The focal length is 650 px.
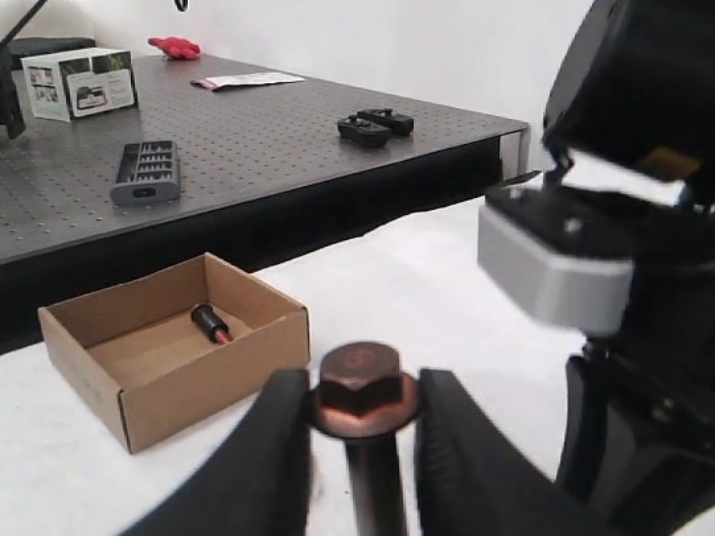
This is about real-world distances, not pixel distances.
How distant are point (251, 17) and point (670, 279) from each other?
1368 mm

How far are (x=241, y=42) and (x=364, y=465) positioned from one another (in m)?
1.496

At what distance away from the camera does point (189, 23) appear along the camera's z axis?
1.625 m

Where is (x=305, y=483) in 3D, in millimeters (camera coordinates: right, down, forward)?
(-9, 36, 110)

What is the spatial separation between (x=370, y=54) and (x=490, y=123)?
1.033ft

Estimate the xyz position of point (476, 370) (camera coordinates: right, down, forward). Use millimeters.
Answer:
(91, 78, 501)

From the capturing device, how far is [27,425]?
45.3 centimetres

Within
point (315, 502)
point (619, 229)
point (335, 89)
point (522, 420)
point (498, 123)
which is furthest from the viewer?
point (335, 89)

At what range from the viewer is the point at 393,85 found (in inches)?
45.04

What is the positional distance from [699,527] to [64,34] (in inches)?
78.24

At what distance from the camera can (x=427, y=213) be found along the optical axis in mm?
790

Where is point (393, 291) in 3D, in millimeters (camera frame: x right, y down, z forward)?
(34, 22, 617)

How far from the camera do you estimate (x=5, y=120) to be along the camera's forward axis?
882 mm

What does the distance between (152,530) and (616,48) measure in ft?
0.606

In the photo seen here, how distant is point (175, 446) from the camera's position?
17.01 inches

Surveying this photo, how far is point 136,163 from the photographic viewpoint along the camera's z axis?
2.424 feet

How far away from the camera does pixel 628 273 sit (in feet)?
0.544

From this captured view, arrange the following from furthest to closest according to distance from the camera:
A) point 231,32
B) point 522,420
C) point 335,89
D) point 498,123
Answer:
point 231,32
point 335,89
point 498,123
point 522,420

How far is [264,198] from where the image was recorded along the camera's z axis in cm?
70.1

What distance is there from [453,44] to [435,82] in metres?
0.076

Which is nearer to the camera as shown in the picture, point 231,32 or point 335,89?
point 335,89

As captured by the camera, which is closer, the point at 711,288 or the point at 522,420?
the point at 711,288

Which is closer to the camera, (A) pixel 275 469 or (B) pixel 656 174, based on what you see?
(A) pixel 275 469
